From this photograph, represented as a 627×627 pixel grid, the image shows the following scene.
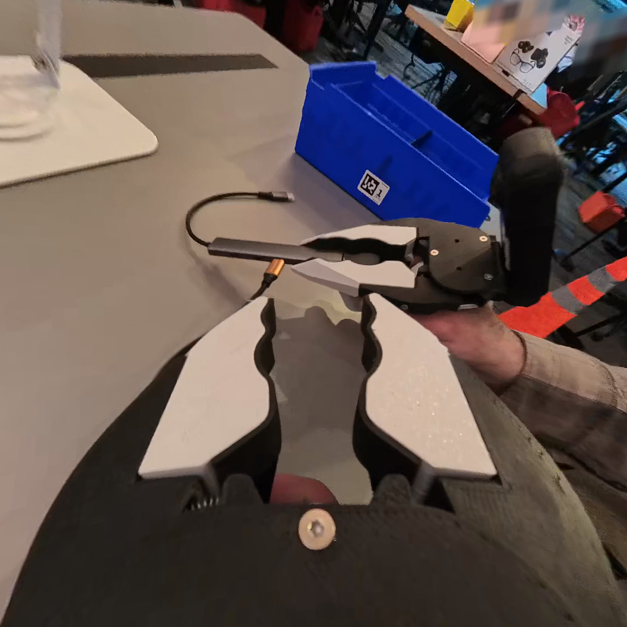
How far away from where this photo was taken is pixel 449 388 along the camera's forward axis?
7.9 cm

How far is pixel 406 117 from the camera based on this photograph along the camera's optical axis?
0.519 m

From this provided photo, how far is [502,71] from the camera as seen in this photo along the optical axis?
1440 mm

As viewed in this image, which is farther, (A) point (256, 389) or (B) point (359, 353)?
(B) point (359, 353)

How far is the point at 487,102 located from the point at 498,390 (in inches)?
121.44

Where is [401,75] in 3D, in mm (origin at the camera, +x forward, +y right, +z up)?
(3853, 1109, 3014)

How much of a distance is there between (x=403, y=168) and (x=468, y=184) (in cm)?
22.1

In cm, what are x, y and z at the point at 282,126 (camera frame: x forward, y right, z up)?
(48.5, -5.0, 29.7)

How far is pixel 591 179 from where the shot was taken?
4949 mm

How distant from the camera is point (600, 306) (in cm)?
239.2

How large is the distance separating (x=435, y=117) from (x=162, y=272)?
502 mm

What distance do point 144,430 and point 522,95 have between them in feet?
5.975

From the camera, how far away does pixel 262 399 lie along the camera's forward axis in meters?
0.076

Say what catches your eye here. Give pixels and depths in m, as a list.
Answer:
- blue bin (393, 148): 0.371 m
- hub (258, 248): 0.257 m
- copper plug (274, 268): 0.247 m

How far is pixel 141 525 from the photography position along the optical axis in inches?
2.06

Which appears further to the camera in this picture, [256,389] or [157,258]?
[157,258]

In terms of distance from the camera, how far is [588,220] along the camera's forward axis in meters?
3.534

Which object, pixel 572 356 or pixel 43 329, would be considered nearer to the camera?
pixel 43 329
